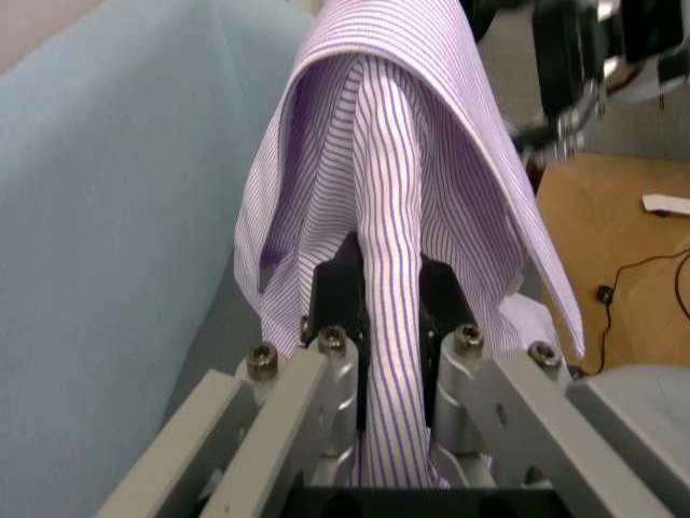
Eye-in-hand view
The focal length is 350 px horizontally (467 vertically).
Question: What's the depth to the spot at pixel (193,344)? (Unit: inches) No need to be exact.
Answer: 26 inches.

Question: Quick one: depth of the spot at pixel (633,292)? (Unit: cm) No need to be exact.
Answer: 104 centimetres.

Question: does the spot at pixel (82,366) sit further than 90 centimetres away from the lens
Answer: Nope.

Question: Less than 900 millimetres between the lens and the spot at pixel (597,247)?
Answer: Nope.

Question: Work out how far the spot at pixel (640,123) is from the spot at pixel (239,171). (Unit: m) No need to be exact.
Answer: 1.63 metres.

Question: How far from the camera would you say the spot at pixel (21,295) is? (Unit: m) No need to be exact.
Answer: 0.38 metres.

